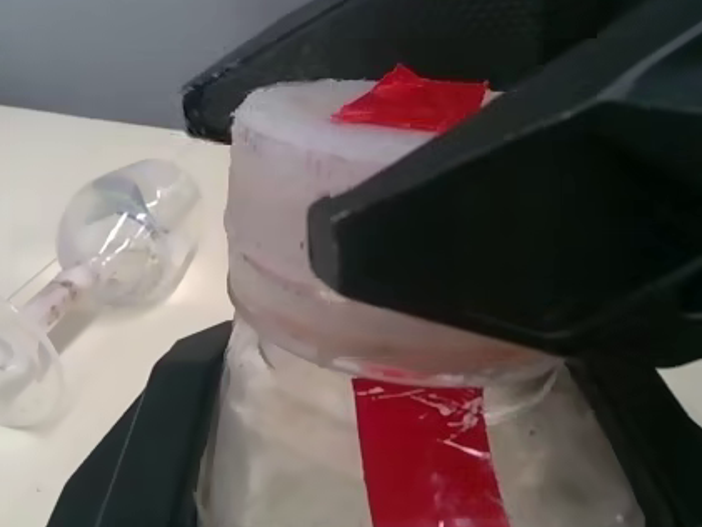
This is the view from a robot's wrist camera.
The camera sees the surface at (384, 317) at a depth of 0.06 m.
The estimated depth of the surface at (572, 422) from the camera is 0.07 m.
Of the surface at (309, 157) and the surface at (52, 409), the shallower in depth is the surface at (309, 157).
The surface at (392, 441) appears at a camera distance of 0.06 m.
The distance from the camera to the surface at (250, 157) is 0.07 m.
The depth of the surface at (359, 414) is 0.06 m.
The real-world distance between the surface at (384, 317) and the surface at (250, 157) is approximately 0.02 m.
